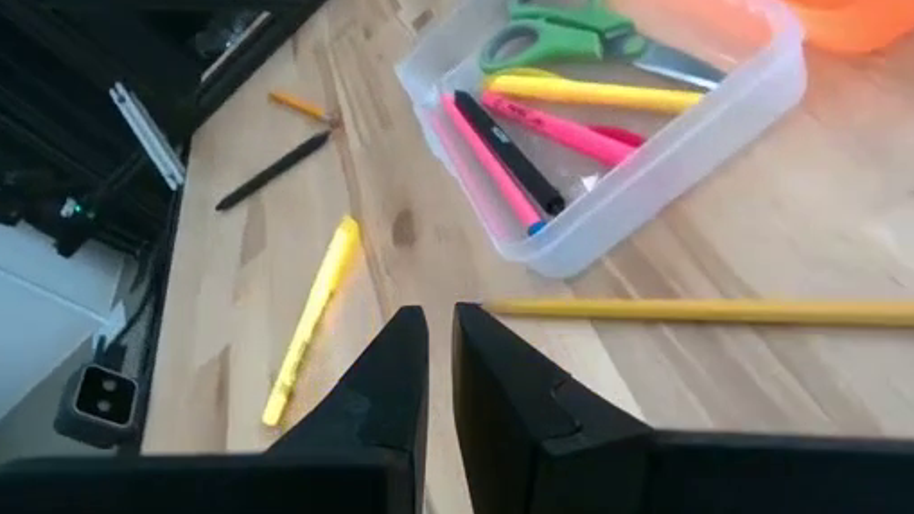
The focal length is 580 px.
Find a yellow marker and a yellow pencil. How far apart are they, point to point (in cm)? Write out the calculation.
Yellow marker: pixel (342, 247), depth ~ 36.5 cm
Yellow pencil: pixel (782, 313), depth ~ 18.2 cm
Difference in the image plane ~ 15.2 cm
Depth difference = 36.5 - 18.2 = 18.3 cm
Distance = sqrt(difference in the image plane**2 + depth difference**2) = sqrt(15.2**2 + 18.3**2) = 23.8 cm
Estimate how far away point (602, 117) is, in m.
0.277
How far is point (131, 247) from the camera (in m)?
3.453
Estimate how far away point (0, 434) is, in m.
3.385
